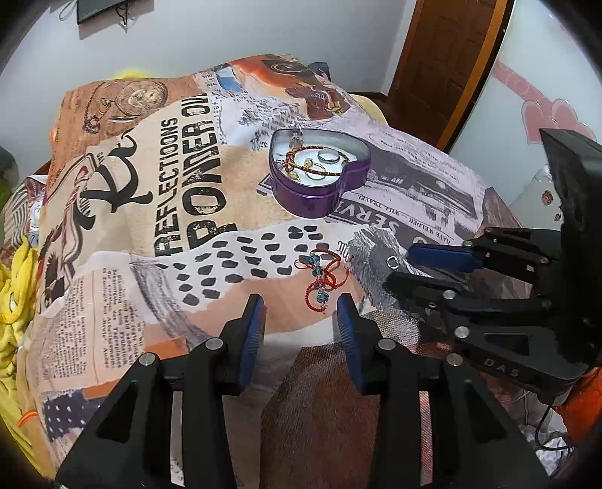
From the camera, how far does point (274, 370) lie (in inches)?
4.08

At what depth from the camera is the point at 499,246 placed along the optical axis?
11.7cm

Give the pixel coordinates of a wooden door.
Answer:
(444, 56)

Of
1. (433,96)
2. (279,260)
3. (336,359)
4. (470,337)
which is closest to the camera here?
(470,337)

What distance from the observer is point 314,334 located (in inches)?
5.24

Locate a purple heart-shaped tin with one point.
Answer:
(320, 176)

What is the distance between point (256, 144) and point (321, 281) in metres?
0.179

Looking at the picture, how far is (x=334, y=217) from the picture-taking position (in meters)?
0.194

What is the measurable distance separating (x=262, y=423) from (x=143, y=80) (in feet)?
2.172

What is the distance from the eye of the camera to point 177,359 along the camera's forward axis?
0.071m

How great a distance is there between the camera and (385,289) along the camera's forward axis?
6.11 inches

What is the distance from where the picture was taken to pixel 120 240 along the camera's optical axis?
0.138 metres

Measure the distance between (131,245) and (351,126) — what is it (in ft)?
0.986

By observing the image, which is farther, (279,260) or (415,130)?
(415,130)

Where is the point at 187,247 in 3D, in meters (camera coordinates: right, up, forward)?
(-0.087, -0.004, 0.162)

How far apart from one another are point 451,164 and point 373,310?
258mm

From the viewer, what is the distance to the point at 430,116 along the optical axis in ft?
4.820

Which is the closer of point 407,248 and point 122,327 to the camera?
point 122,327

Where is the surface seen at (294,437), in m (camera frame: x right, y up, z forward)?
(-0.004, -0.094, 0.082)

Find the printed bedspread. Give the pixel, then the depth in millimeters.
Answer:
(150,225), 164 millimeters
